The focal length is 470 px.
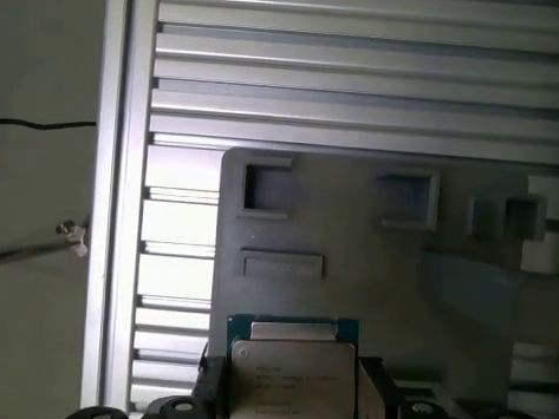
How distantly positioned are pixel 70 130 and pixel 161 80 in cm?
93.3

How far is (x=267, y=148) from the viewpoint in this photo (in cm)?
33.8

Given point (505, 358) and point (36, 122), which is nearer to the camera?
point (505, 358)

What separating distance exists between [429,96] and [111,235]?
25.0 centimetres

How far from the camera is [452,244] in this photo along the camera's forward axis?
336 mm

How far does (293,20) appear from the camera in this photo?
0.339 meters

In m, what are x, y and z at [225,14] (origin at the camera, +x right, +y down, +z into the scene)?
(-0.039, -0.139, 0.337)

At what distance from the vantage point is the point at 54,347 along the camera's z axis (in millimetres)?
1150

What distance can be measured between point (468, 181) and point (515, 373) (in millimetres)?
146

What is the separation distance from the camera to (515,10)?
1.126 ft

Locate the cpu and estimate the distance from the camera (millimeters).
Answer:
(292, 391), 155 millimeters

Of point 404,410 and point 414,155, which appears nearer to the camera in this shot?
point 404,410

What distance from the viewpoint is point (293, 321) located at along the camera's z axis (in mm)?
160

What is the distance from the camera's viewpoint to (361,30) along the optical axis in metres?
0.341

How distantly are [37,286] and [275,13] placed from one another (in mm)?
1069

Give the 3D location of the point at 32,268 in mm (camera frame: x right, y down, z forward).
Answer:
(-628, 150, 1146)

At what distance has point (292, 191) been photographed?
33.2 centimetres
